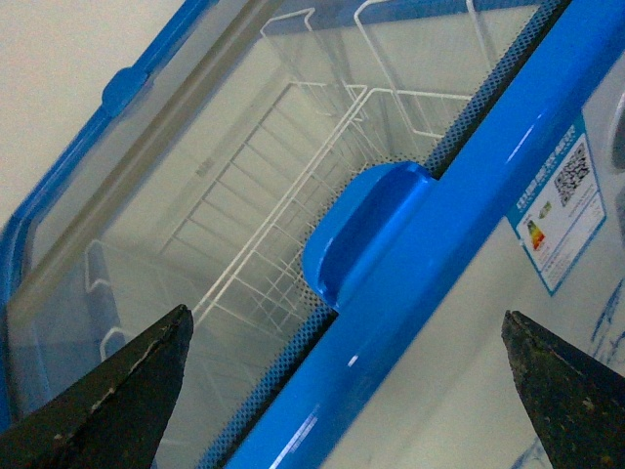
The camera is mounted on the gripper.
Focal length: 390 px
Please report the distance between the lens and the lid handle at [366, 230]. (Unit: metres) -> 0.183 metres
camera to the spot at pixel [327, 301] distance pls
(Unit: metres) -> 0.182 metres
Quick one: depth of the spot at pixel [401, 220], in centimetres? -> 18.4 centimetres
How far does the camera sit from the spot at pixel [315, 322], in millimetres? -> 186 millimetres
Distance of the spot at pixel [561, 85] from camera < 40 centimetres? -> yes
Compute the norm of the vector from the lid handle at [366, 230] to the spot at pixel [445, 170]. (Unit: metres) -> 0.046 metres
